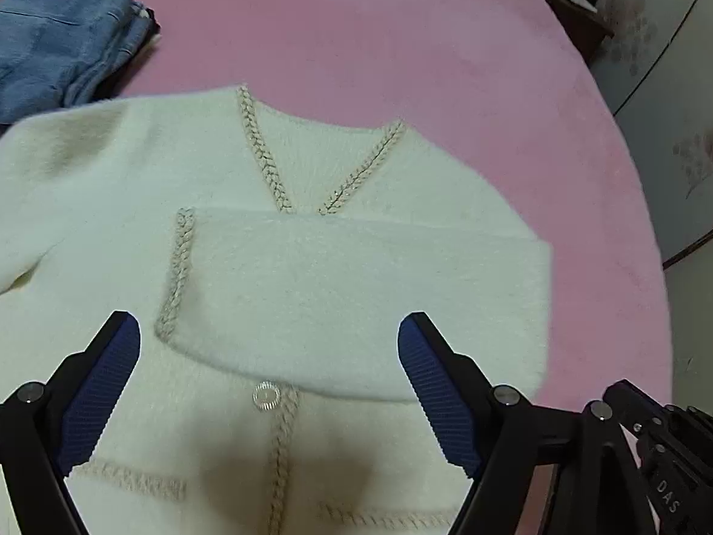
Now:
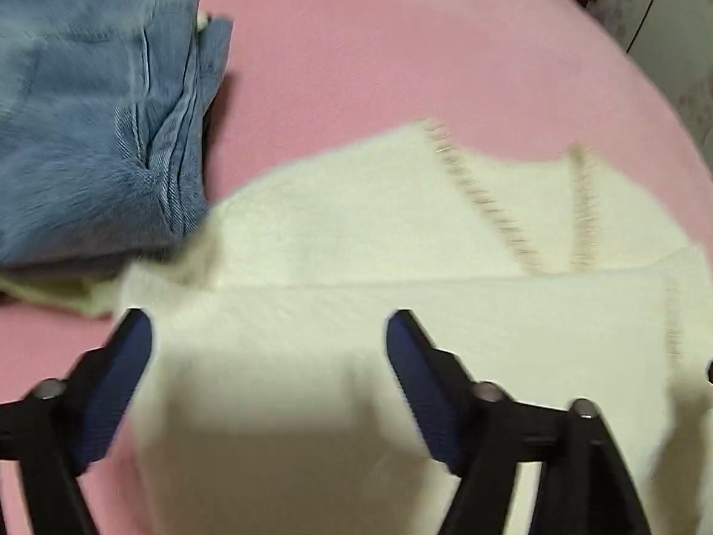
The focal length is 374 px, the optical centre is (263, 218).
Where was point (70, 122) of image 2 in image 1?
[47, 67]
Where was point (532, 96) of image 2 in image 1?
[387, 83]
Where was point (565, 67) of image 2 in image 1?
[466, 69]
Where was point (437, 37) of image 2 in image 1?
[327, 32]
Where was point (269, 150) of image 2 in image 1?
[148, 92]
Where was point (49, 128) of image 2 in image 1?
[38, 68]
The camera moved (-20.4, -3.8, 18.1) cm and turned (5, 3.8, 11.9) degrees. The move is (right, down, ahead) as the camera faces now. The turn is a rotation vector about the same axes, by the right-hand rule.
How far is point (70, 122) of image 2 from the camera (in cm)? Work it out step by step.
Same point in image 1: (47, 67)
Lens distortion: too large to triangulate
Estimated depth ≈ 17.5 cm
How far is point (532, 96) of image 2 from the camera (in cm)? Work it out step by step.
Same point in image 1: (387, 83)
Lens distortion: too large to triangulate
Estimated depth ≈ 33.1 cm
